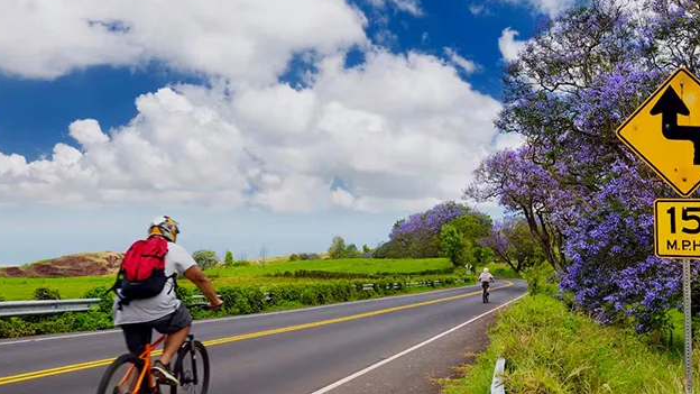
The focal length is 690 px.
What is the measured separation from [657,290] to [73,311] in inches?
587

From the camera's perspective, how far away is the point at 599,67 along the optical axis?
19530mm

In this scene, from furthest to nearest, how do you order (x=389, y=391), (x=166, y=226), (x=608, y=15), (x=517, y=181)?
(x=517, y=181)
(x=608, y=15)
(x=389, y=391)
(x=166, y=226)

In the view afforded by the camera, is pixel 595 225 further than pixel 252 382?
Yes

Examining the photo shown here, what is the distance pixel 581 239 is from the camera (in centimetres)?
1349

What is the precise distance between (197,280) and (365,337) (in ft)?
36.5

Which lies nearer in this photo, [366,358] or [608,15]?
[366,358]

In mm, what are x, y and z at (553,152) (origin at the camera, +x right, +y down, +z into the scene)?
(6030, -1323, 19966)

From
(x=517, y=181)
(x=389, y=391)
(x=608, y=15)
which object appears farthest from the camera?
(x=517, y=181)

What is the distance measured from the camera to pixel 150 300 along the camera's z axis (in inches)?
263

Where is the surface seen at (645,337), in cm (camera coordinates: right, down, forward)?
(567, 269, 1298)

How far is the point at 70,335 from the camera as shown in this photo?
1701 centimetres

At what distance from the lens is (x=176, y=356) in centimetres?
757

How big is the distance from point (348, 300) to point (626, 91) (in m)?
28.1

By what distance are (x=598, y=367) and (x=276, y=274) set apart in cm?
6572

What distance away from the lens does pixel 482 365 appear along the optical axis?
1084cm

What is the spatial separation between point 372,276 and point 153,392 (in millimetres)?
56139

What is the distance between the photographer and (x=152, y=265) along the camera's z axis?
6543 millimetres

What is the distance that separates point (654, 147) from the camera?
7097mm

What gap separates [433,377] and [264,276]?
186 feet

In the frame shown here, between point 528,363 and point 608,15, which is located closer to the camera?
point 528,363

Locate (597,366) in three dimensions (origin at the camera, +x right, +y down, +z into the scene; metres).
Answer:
(2.87, 1.97, 7.92)

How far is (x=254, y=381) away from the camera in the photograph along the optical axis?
10519mm
